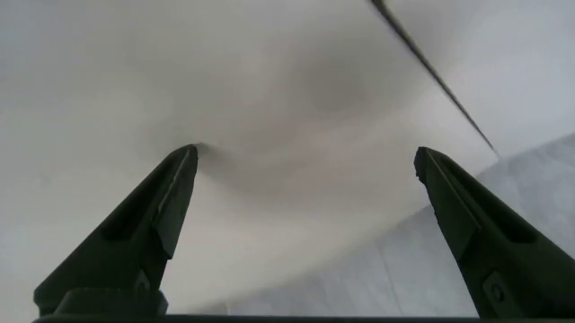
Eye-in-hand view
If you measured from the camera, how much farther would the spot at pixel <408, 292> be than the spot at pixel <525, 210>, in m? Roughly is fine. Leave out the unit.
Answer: 0.10
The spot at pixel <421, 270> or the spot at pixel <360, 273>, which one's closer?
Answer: spot at pixel <421, 270>
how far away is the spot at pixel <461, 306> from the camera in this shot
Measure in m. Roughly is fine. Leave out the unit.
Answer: 0.53
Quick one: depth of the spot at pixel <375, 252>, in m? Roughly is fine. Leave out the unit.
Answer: 0.66
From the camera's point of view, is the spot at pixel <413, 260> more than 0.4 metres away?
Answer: yes
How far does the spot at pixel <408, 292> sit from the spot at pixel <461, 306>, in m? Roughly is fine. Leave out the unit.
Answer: 0.10
